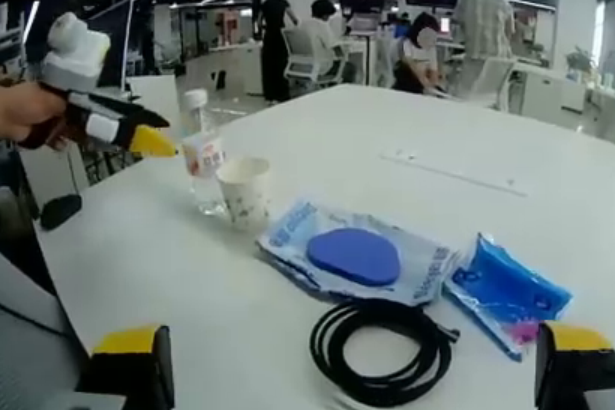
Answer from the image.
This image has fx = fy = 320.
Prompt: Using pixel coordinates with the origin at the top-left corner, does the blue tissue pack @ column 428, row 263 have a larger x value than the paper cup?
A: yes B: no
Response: A

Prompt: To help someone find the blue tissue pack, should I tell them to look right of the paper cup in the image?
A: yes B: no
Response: A

